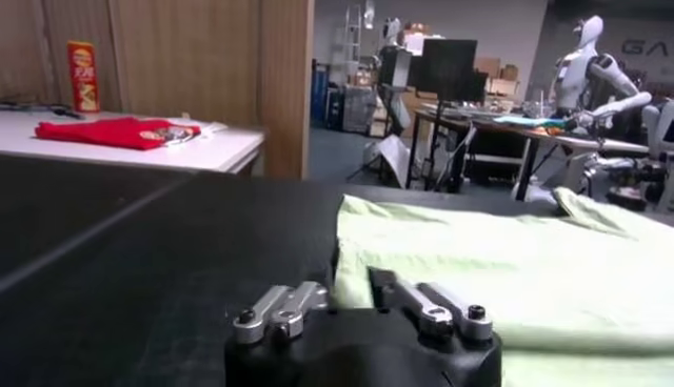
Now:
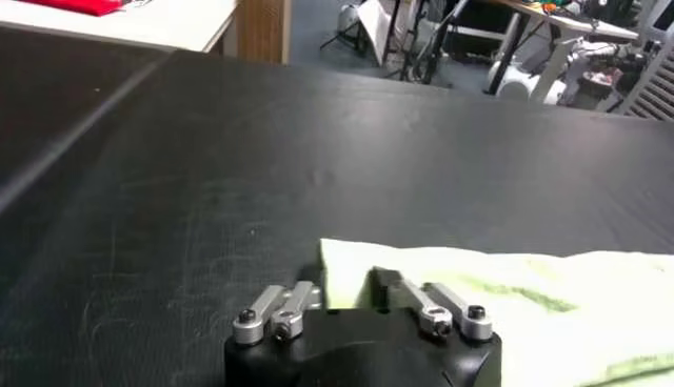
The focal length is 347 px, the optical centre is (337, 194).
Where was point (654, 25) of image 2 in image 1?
[664, 139]
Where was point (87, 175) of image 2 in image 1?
[87, 266]
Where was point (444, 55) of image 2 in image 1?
[466, 179]
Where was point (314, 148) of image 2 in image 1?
[308, 245]
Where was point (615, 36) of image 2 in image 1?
[624, 150]
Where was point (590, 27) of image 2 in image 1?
[596, 144]
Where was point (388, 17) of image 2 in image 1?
[408, 150]
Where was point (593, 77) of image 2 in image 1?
[621, 191]
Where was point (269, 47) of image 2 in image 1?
[291, 174]
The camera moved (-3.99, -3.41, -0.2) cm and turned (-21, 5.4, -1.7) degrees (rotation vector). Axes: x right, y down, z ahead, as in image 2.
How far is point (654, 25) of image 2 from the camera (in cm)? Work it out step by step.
In image 1: (664, 139)
Lens distortion: small
With the camera's turn undone = (664, 139) rotated by (21, -5.4, 1.7) degrees = (646, 16)
Shift in y = 16 - 25 = -9 px, too small to triangulate
Depth ≈ 158.1 cm
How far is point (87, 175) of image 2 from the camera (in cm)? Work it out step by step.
In image 1: (87, 266)
Lens distortion: small
With the camera's turn undone = (87, 266) rotated by (21, -5.4, 1.7) degrees = (35, 129)
Shift in x = 35 - 87 = -52 px
Pixels from centre = 35 - 337 = -302 px
Depth = (focal length × move right - pixels from centre × move ahead) / shift = (347 × (-3.99) - (-302) × (-0.2)) / (-52) = (-1384.53 - 60.4) / (-52) = -1444.93 / (-52) = 27.8 cm
